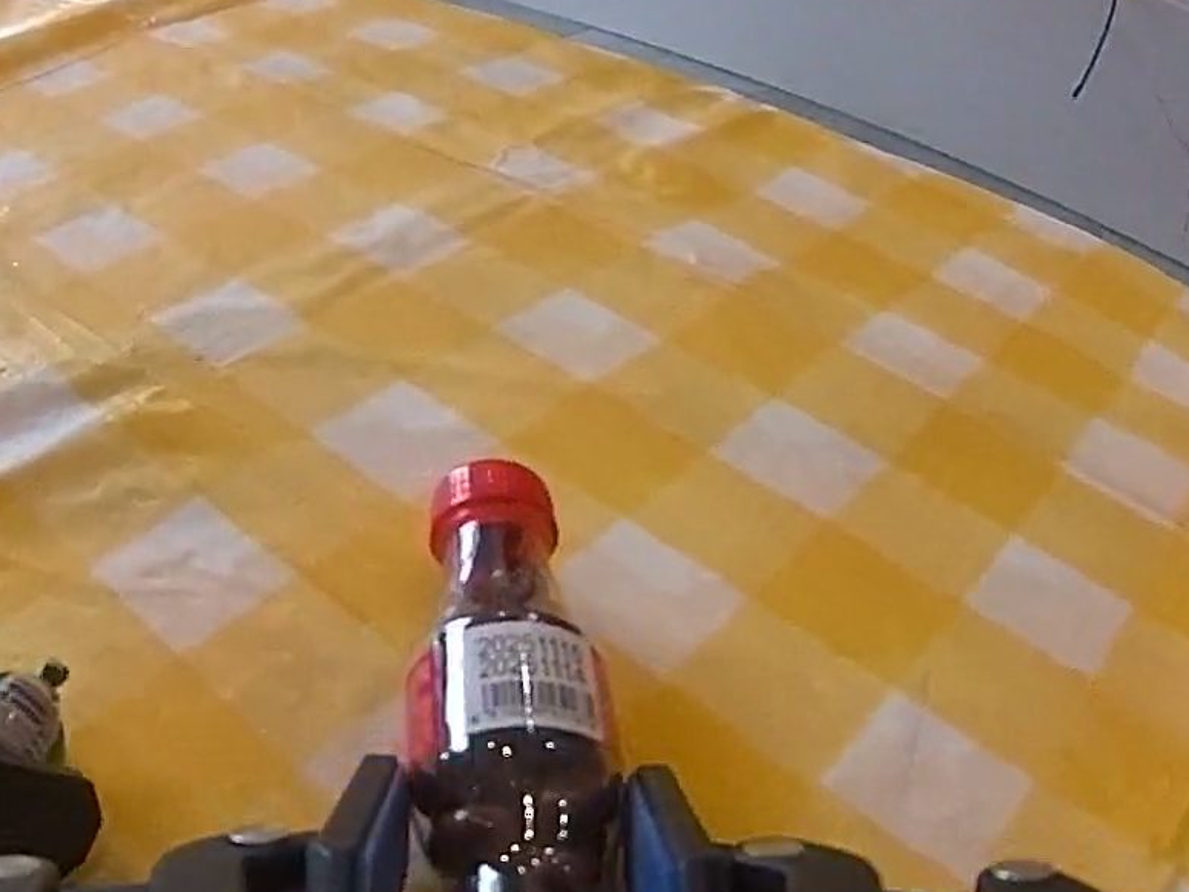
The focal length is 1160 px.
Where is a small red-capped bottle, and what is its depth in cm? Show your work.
Location: (516, 779)
Edges: (412, 770), (614, 751)
Apparent span = √((614 − 412)² + (770 − 751)²) = 203 px
Physical span ≈ 2.3 cm
Distance from the camera = focal length × physical span ÷ apparent span = 1160 × 2.3 ÷ 203 = 13.1 cm
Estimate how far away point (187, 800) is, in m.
0.171
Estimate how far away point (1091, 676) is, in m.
0.197
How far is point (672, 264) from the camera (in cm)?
29.4
